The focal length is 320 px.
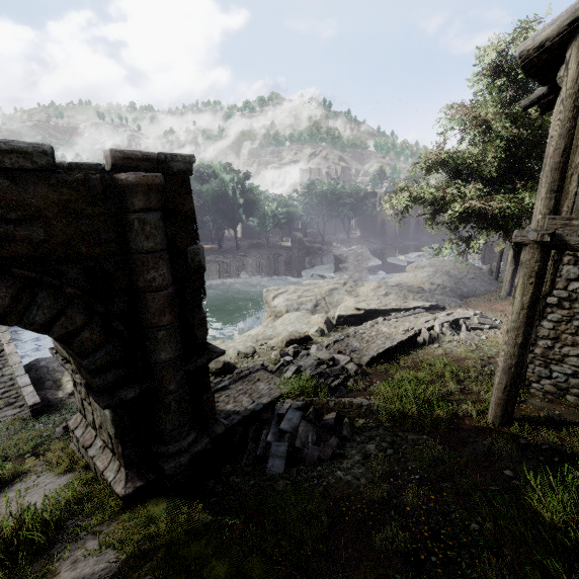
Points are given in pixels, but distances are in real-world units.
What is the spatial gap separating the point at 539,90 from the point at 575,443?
278 inches

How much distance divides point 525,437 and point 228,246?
49196mm

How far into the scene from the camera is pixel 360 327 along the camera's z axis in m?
13.9

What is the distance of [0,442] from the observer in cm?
916

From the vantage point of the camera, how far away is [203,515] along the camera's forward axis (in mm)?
5571

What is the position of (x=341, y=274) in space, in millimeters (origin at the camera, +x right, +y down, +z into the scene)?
(6918, -2002, 42687)

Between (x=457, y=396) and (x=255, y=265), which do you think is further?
(x=255, y=265)

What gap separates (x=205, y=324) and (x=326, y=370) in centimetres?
493

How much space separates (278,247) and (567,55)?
165 ft

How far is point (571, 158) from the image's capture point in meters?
5.34

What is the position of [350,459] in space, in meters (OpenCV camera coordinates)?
(1.22, 3.36, 6.51)

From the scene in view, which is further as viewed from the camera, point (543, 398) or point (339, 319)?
point (339, 319)

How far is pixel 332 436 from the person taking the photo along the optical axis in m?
7.02

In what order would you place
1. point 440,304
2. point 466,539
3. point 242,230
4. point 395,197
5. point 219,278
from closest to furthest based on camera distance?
1. point 466,539
2. point 395,197
3. point 440,304
4. point 219,278
5. point 242,230

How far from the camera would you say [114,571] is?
4.33 meters

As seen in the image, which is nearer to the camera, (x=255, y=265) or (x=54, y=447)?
(x=54, y=447)

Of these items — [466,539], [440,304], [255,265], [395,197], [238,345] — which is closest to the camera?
[466,539]

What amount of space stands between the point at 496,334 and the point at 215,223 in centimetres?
3837

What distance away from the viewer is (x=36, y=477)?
6.81 meters

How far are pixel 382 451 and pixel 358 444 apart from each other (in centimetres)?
56

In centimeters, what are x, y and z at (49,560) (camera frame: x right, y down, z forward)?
(-332, 373, 462)

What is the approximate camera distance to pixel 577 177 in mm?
5345

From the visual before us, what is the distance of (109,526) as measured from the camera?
5.13 metres
